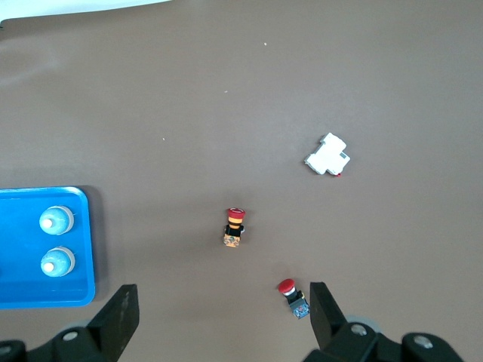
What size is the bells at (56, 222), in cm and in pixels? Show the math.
True span: about 6.1 cm
Opposite edges: (56, 206), (56, 234)
Span in the image = 234 - 206 = 28 px
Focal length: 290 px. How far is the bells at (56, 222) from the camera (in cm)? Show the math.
Distance = focal length * true span / span in the image = 290 * 6.1 / 28 = 63.2 cm
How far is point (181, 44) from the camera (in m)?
0.611
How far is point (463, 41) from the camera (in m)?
0.588
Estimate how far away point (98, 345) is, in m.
0.110
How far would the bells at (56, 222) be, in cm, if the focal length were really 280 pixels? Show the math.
Distance = focal length * true span / span in the image = 280 * 6.1 / 28 = 61.0 cm
